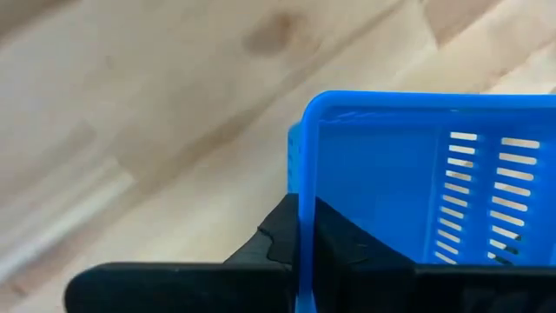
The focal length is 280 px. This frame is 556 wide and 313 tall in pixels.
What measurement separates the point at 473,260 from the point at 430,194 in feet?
0.147

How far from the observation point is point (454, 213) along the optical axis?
0.177 metres

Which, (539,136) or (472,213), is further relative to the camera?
(472,213)

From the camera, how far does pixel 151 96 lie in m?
0.151

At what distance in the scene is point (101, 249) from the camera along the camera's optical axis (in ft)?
0.513

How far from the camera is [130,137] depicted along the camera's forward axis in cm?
15.2

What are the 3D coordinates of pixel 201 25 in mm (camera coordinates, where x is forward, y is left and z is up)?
(152, 43, 73)

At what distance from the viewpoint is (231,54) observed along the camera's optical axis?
0.159 m

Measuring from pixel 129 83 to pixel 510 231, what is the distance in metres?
0.221

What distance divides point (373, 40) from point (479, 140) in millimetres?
89

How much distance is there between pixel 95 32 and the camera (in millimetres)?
139

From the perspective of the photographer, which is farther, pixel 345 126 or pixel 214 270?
pixel 345 126

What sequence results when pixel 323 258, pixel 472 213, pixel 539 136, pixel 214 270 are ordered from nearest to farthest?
pixel 214 270
pixel 323 258
pixel 539 136
pixel 472 213

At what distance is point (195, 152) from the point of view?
0.531 ft

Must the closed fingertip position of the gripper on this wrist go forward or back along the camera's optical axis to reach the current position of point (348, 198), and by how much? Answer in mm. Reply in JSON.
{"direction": "forward", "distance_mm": 69}

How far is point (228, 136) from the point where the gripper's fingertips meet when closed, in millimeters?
77

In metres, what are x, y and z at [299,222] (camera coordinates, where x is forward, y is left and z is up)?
(0.080, -0.005, -0.018)

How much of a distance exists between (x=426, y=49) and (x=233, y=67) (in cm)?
13.5

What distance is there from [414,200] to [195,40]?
0.166 m

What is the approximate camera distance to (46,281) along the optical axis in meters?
0.151

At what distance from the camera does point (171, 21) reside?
0.148m

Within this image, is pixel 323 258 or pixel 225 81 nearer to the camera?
pixel 323 258

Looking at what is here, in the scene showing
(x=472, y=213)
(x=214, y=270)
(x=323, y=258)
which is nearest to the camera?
(x=214, y=270)

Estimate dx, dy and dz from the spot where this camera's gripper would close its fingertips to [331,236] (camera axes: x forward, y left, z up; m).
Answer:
(-0.038, -0.003, 0.000)

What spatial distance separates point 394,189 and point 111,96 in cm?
17.4

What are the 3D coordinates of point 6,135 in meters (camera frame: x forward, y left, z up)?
(0.136, 0.134, 0.012)

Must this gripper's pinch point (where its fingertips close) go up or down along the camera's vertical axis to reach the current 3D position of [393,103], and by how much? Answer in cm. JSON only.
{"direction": "up", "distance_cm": 3.5}
